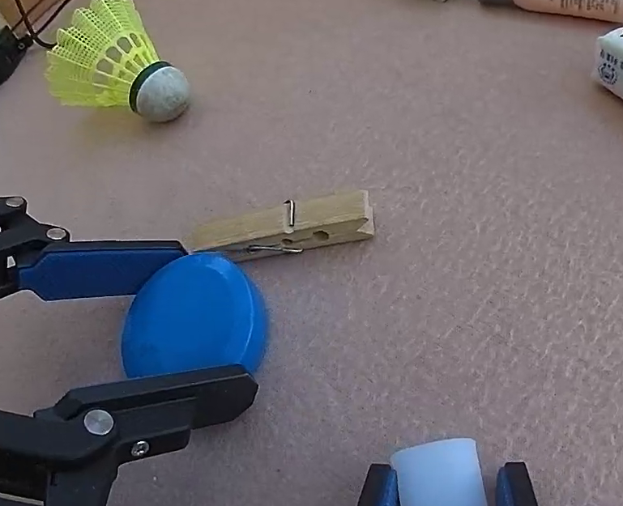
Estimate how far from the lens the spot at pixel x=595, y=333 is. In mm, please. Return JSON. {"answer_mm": 121}
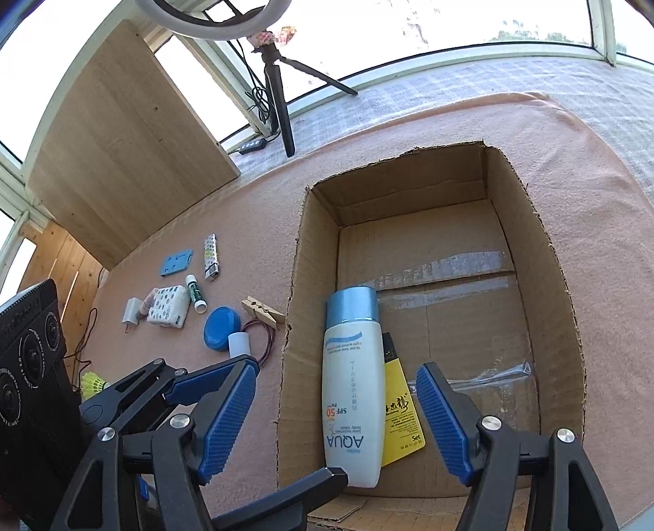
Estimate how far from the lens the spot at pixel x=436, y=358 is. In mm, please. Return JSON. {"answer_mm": 178}
